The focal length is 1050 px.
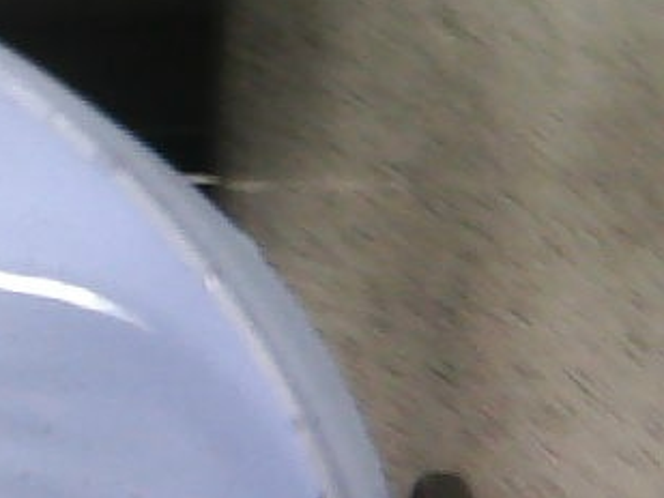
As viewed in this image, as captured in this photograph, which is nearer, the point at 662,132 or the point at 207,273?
the point at 207,273

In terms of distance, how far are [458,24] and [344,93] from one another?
4.3 cm

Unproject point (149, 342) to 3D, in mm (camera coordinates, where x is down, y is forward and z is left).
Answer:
(13, 146, 25)

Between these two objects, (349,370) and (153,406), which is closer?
(153,406)

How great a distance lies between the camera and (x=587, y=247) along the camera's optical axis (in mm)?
307

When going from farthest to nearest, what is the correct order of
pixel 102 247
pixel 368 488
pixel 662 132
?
pixel 662 132, pixel 102 247, pixel 368 488

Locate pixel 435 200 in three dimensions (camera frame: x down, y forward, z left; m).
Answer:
(-0.015, 0.325, -0.032)

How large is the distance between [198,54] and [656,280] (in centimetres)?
16.8

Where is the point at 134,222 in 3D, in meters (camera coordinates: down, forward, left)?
(-0.003, 0.138, 0.025)

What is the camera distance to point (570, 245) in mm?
309

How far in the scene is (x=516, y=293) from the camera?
1.016 feet

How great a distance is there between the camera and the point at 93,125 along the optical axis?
133 millimetres

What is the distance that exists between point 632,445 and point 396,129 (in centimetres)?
12.2

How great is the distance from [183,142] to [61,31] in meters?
0.066

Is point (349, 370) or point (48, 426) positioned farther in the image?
point (349, 370)

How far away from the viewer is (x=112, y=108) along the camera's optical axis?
0.362 m

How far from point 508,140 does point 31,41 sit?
0.173 metres

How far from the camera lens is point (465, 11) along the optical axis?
33.9 centimetres

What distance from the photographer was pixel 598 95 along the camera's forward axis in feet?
1.044

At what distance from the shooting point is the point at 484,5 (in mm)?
337

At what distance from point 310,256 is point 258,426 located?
19.6cm

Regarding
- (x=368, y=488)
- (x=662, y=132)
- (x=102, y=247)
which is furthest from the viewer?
(x=662, y=132)

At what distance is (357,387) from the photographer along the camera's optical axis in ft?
1.039
